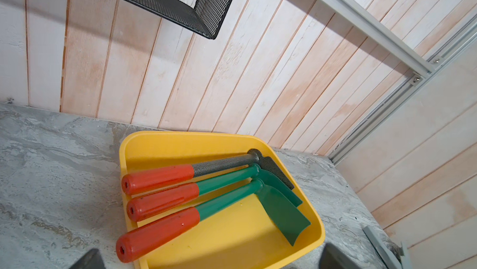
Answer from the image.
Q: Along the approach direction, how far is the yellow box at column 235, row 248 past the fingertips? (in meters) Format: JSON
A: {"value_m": 0.185}
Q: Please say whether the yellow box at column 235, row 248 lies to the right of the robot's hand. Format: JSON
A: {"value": true}
